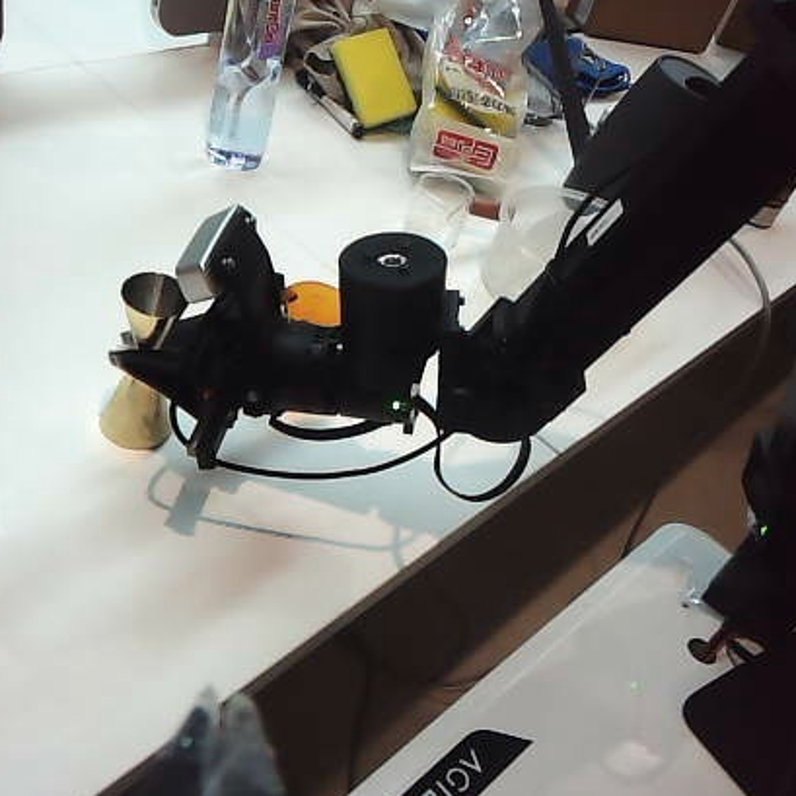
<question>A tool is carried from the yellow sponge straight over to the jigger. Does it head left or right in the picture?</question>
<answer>left</answer>
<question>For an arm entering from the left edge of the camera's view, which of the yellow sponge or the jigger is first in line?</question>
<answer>the jigger</answer>
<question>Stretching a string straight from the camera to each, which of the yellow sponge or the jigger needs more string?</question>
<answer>the yellow sponge</answer>
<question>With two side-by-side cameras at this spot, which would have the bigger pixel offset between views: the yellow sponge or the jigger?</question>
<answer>the jigger</answer>
